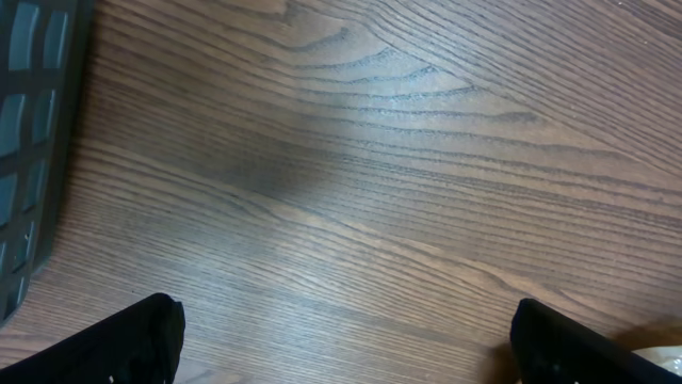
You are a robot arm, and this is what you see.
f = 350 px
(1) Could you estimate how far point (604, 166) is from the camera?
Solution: about 265 mm
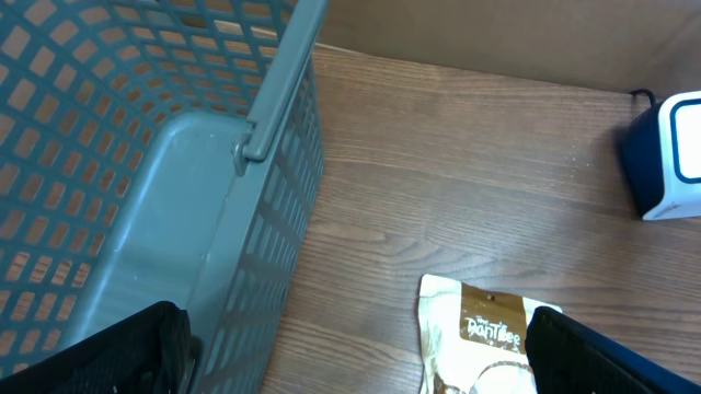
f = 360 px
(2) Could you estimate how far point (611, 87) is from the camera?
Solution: about 461 mm
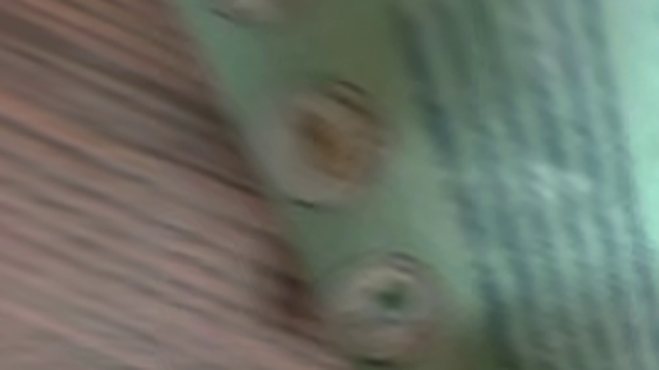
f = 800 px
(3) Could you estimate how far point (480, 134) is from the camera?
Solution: about 74 mm
